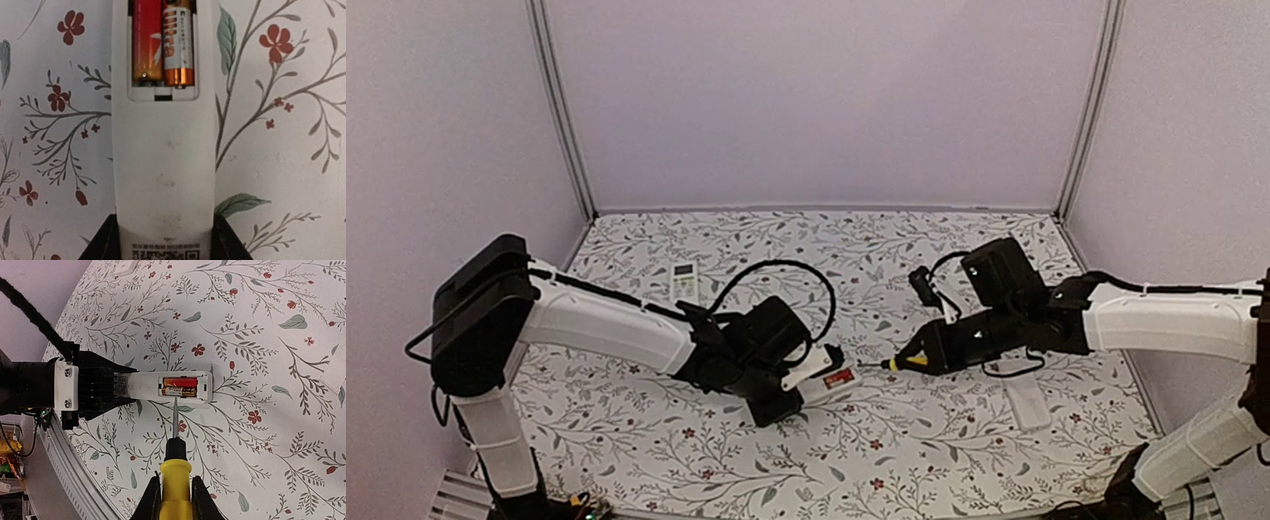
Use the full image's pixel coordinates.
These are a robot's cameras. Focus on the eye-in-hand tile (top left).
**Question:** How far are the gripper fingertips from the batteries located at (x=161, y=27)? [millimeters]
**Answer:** 78 millimeters.

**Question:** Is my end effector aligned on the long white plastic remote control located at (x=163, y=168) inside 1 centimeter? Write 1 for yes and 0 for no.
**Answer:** 0

